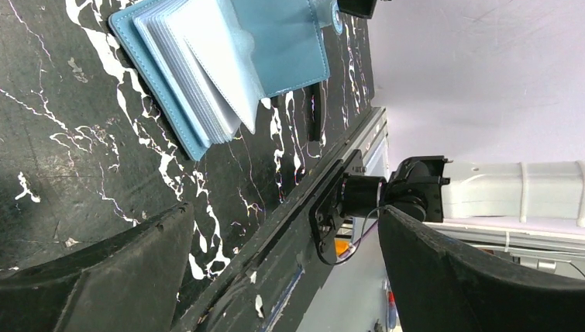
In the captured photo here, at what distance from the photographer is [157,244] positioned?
10.8cm

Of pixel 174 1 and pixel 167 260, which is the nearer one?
pixel 167 260

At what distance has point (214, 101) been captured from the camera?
0.751 feet

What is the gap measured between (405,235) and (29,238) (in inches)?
6.63

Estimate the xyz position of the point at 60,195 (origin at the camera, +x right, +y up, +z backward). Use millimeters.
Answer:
(-117, -15, -167)

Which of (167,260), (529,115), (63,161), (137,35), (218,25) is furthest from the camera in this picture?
(529,115)

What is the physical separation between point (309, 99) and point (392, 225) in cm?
30.5

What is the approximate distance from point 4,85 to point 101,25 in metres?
0.061

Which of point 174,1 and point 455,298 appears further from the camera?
point 174,1

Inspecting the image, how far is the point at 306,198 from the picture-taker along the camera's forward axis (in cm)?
41.4

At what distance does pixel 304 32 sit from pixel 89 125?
166mm

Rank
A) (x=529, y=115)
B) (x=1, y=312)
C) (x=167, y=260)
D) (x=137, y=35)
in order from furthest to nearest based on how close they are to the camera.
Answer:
(x=529, y=115) → (x=137, y=35) → (x=167, y=260) → (x=1, y=312)

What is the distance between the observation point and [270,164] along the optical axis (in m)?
0.338

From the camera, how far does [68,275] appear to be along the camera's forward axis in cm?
6.9

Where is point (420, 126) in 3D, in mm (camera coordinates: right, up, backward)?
(263, 80, -689)

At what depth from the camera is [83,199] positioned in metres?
0.177

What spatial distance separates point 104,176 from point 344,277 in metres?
0.438

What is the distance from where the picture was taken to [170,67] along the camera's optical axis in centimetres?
21.0

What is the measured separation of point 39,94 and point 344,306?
20.18 inches

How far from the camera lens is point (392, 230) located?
0.129 metres

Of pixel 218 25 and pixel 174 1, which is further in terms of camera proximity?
pixel 218 25

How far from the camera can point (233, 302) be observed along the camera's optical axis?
0.297 metres

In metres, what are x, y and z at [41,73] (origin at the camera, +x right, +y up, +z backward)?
(-0.120, 0.044, -0.158)
